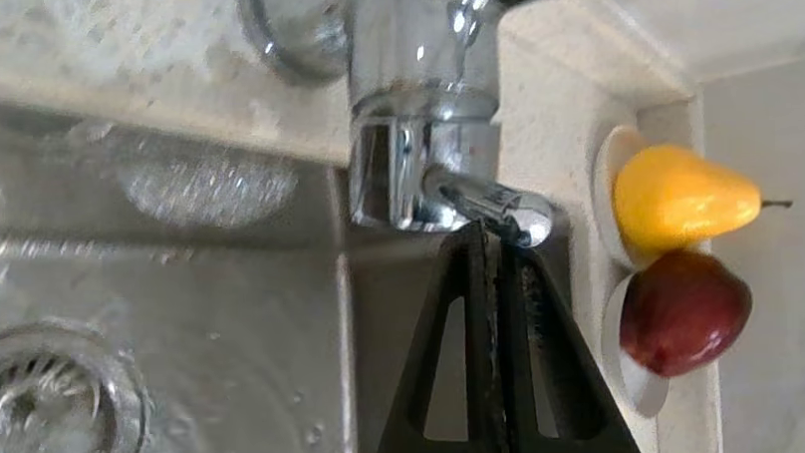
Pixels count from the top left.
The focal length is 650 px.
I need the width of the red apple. About 7.6 centimetres
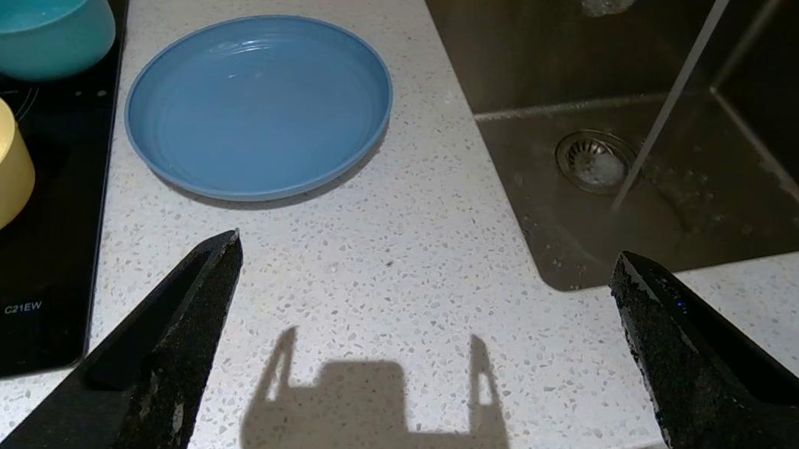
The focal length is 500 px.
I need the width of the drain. About 10.2 centimetres
